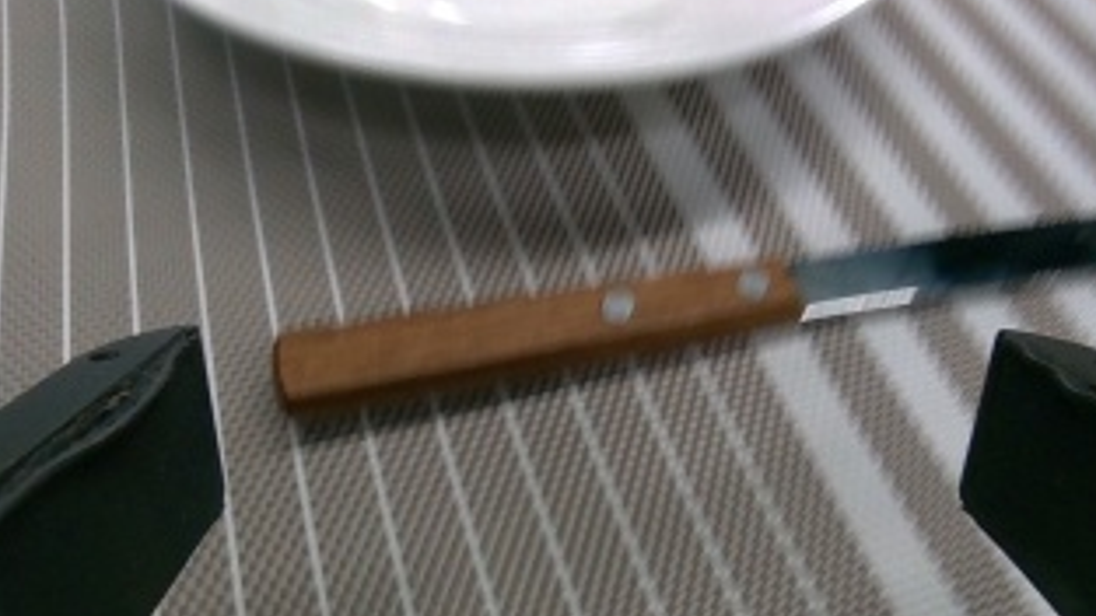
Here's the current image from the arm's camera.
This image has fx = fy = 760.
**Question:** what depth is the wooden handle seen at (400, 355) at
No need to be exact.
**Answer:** 0.13 m

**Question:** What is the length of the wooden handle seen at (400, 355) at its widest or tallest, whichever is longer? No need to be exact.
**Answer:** 0.10 m

